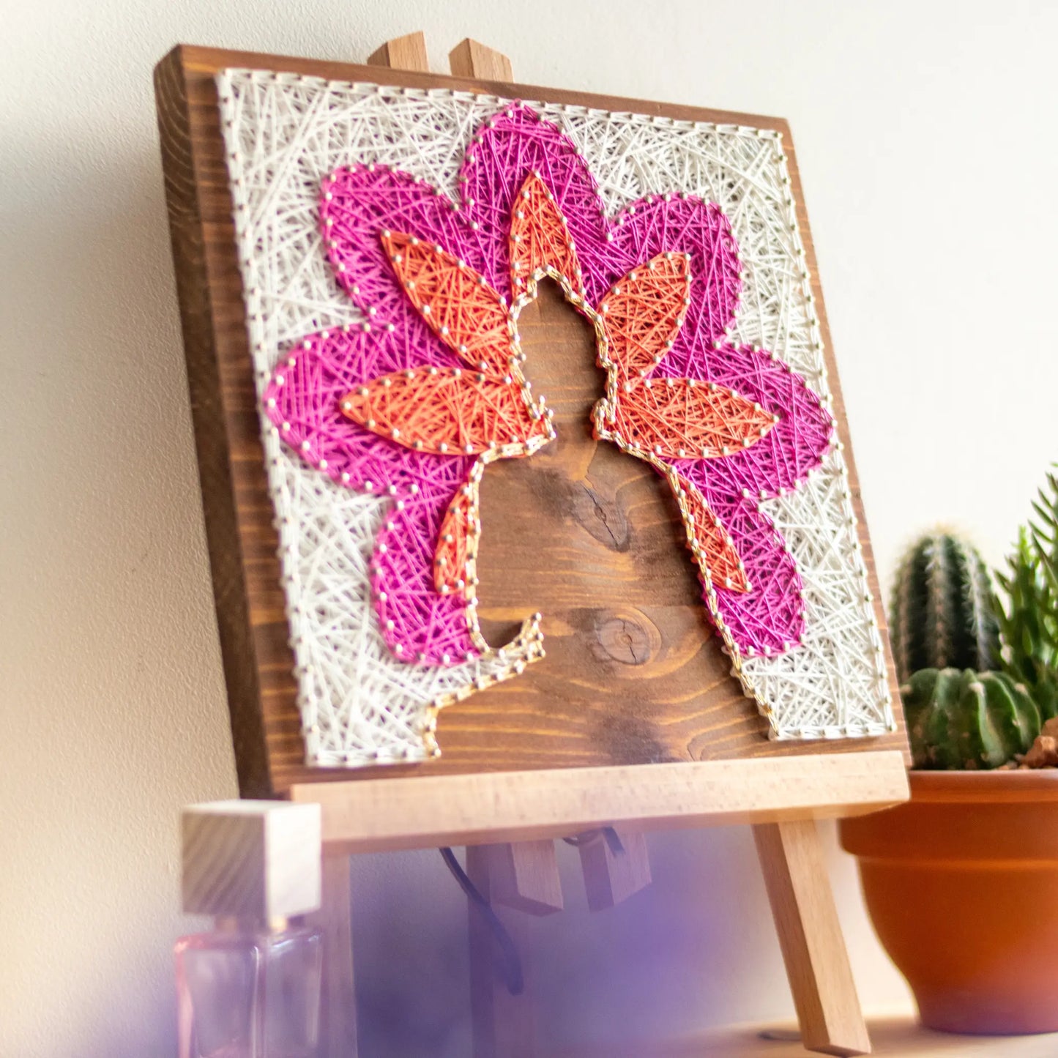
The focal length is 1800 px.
The real width of the string art board near column 511, row 430 is roughly 21.2 cm.
The distance from the camera to the string art board near column 511, row 430 is 52.1 cm.
The wooden bottle cap near column 251, row 859 sits 43.9 cm from the camera.
In reality, the wooden bottle cap near column 251, row 859 is 3.4 cm wide.
